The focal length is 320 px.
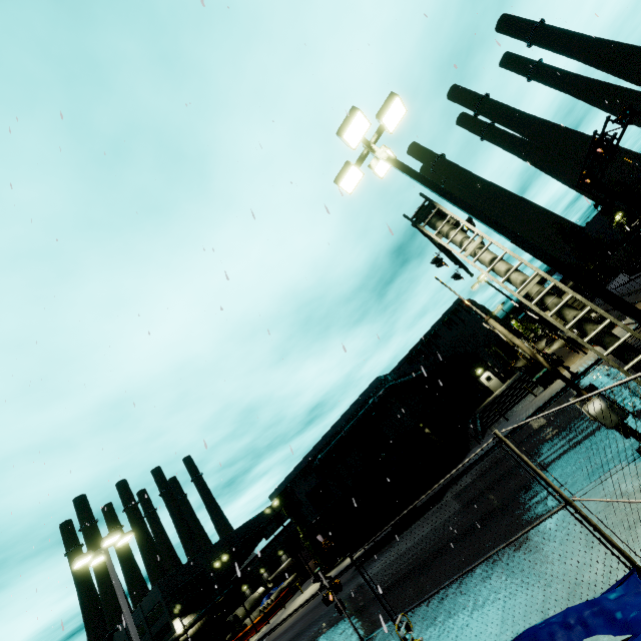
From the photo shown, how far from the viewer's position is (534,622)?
6645 mm

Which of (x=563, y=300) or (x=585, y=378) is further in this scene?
(x=585, y=378)

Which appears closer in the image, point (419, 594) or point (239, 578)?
point (419, 594)

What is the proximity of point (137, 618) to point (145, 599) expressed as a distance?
16.5 ft

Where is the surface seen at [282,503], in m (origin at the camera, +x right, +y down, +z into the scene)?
(-4.69, 22.81, 40.00)

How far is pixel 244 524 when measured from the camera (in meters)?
70.9

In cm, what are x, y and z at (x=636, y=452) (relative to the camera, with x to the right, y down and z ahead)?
(866, 361, 878)

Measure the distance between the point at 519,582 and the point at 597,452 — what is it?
5.99 meters

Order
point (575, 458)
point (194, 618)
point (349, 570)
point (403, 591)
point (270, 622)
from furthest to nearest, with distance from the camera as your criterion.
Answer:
point (194, 618)
point (270, 622)
point (349, 570)
point (403, 591)
point (575, 458)

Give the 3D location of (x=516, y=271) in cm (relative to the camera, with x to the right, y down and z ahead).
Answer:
(543, -135, 888)

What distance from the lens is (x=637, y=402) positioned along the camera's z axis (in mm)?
12047

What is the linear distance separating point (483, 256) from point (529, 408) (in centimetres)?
2138

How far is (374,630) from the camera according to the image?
13.6 metres

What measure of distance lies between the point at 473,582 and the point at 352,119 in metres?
13.5

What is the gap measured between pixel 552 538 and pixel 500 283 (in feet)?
22.8

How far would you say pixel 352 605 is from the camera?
19344mm

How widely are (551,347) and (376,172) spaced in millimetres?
6480

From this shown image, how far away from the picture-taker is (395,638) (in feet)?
35.6

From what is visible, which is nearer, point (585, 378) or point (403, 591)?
point (403, 591)

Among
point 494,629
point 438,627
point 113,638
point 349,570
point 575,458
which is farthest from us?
point 113,638

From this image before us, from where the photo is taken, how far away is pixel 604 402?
8.43 m

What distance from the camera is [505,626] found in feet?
23.7

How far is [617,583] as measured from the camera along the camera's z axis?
5711 millimetres
